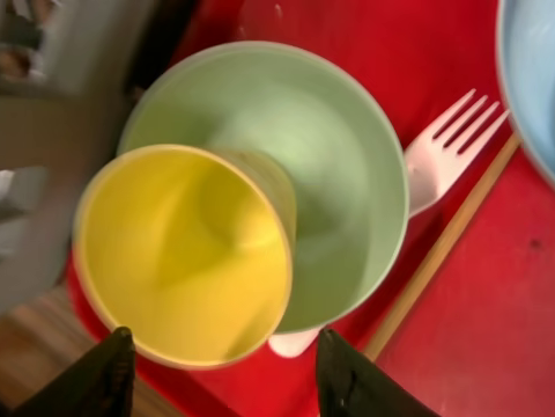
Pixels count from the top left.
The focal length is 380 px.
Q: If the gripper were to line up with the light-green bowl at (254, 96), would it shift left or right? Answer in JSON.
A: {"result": "right"}
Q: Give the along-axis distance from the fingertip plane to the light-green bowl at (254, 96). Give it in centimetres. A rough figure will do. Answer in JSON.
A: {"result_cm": 9}
